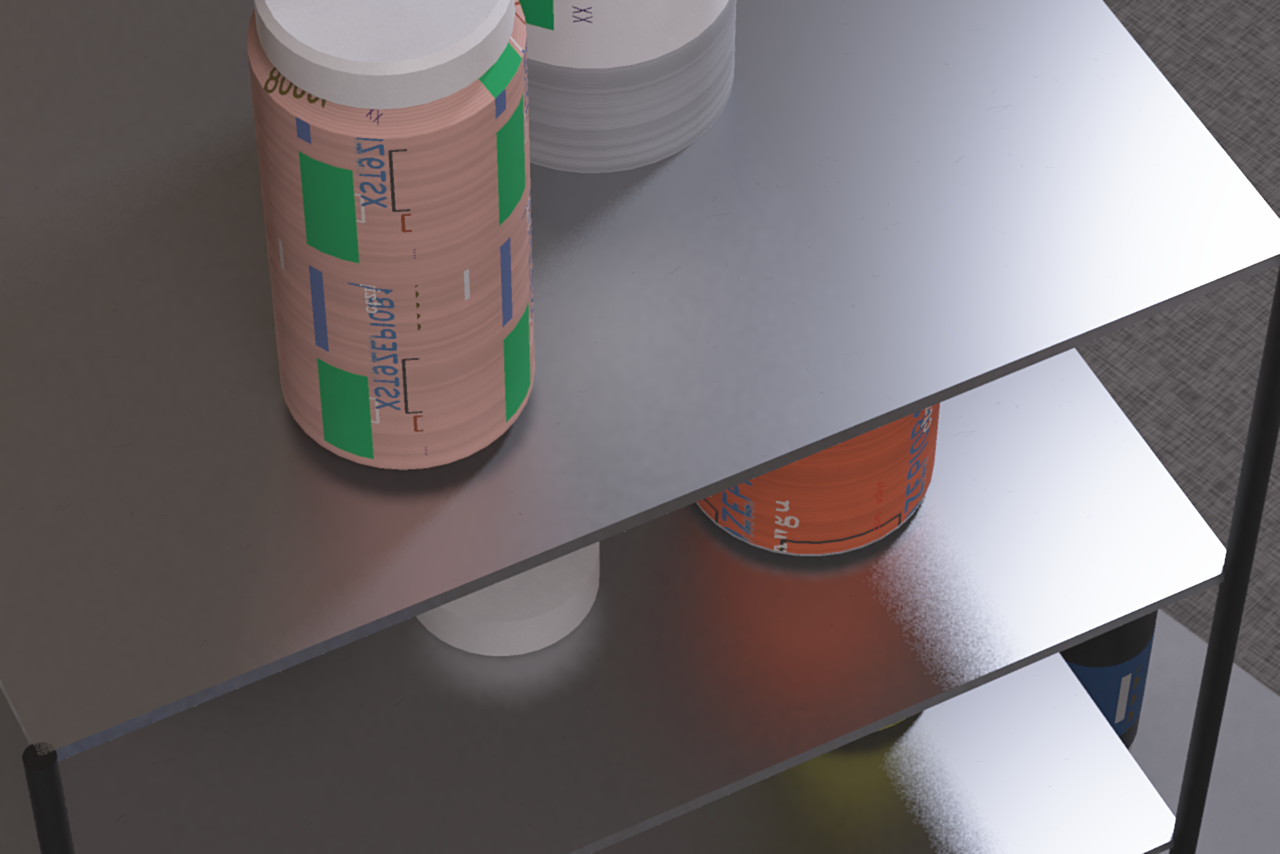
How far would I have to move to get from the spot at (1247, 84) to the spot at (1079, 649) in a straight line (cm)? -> 114.8
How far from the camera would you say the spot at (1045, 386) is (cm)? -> 124.5
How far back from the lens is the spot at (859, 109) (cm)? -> 112.4
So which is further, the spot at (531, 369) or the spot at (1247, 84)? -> spot at (1247, 84)
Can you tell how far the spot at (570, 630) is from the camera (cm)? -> 118.8
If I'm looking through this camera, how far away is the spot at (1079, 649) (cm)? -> 144.8
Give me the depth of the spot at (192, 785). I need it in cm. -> 115.6
